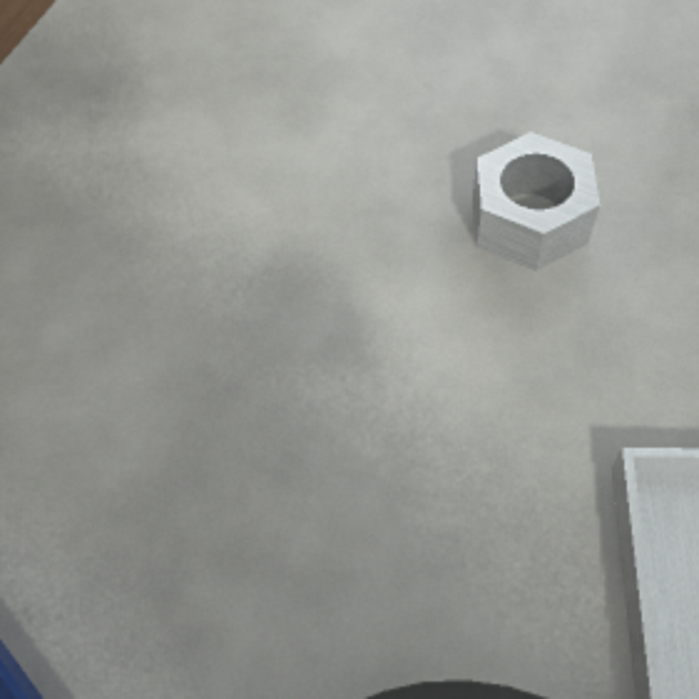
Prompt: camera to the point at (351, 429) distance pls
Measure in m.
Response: Roughly 0.296 m from the viewpoint.

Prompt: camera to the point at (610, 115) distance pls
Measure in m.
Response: Roughly 0.363 m from the viewpoint.

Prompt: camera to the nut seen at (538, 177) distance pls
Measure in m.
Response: Roughly 0.336 m from the viewpoint.

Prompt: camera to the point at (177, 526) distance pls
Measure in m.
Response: Roughly 0.280 m from the viewpoint.

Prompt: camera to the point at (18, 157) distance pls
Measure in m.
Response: Roughly 0.363 m from the viewpoint.

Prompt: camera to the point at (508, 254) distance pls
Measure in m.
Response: Roughly 0.326 m from the viewpoint.

